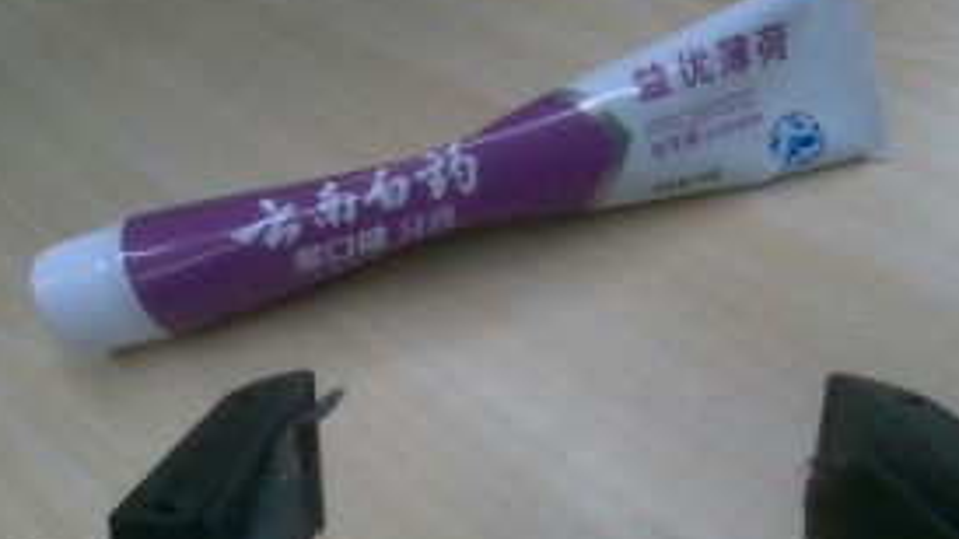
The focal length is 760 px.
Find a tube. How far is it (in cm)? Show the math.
Location: (456, 201)
Opposite edges: (33, 265), (864, 54)
Apparent size = √((864 − 33)² + (265 − 54)²) = 857 px
Real size ≈ 19.4 cm
Distance = focal length × real size / apparent size = 760 × 19.4 / 857 = 17.2 cm
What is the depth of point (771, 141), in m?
0.18
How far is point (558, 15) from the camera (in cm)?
24.0
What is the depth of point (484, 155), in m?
0.16
